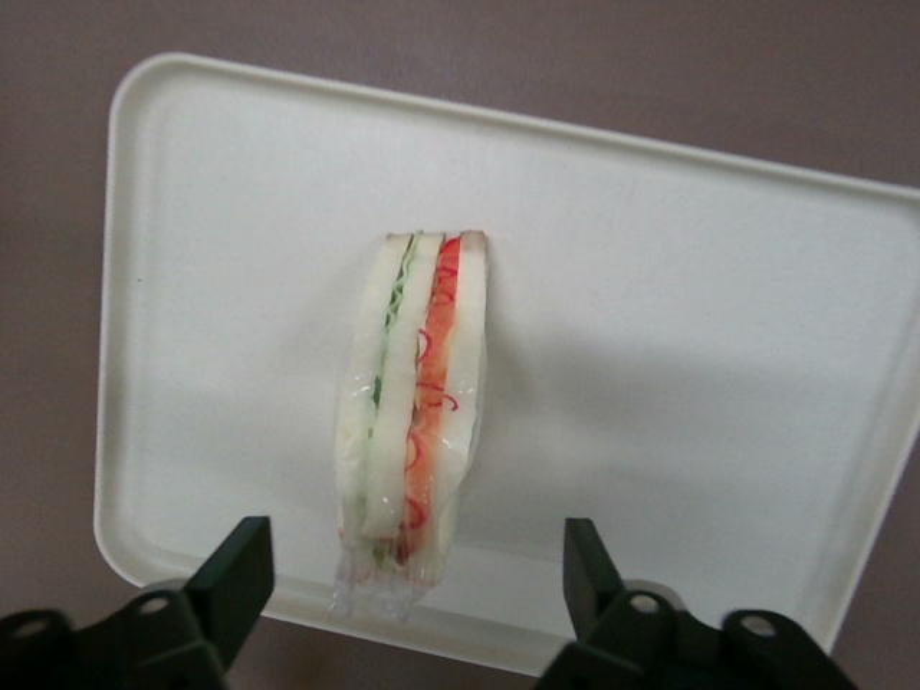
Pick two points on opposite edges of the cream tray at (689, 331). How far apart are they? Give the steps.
True size ~ 27.1 cm
Edge pixels: (444, 656), (543, 120)
Size in pixels = sqrt((543 - 444)**2 + (656 - 120)**2) = 545 px
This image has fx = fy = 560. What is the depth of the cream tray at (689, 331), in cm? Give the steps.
Depth = focal length * true size / size in pixels = 560 * 27.1 / 545 = 27.8 cm
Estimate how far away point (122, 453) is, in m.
0.29
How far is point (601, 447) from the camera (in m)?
0.27
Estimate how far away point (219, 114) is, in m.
0.25
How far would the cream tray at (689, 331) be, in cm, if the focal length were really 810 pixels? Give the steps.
Depth = focal length * true size / size in pixels = 810 * 27.1 / 545 = 40.3 cm
